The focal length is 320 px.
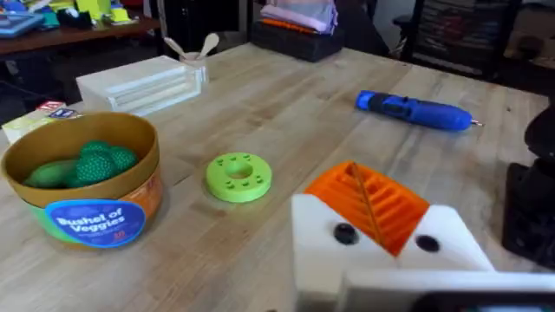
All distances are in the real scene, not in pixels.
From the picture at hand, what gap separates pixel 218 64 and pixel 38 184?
0.563m

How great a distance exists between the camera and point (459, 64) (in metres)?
1.686

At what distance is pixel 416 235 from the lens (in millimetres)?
115

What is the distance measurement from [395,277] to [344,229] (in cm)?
3.2

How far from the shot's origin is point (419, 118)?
0.585m

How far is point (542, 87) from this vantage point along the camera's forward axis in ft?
5.166

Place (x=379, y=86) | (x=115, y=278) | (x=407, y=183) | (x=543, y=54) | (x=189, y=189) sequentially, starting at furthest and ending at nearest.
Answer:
(x=543, y=54), (x=379, y=86), (x=407, y=183), (x=189, y=189), (x=115, y=278)

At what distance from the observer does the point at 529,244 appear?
36.2 centimetres

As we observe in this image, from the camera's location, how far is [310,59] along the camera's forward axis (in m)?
0.843

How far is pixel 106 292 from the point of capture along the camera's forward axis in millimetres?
298

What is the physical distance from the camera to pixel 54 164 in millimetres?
317

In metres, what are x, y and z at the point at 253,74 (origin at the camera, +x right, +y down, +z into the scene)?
(-0.051, -0.205, 0.760)

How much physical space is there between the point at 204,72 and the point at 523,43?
1.824 meters

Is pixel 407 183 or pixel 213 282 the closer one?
pixel 213 282

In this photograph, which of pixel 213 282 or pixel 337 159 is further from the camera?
pixel 337 159

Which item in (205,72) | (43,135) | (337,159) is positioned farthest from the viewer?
(205,72)

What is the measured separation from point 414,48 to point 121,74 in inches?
65.11

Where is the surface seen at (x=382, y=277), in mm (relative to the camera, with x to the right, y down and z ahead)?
(30, 33, 87)

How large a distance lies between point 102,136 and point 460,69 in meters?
1.837

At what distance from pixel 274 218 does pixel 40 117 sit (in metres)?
0.395

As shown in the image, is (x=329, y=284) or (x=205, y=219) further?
(x=205, y=219)

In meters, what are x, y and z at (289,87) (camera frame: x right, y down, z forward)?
(0.032, -0.160, 0.708)

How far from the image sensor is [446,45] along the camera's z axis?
1.678m
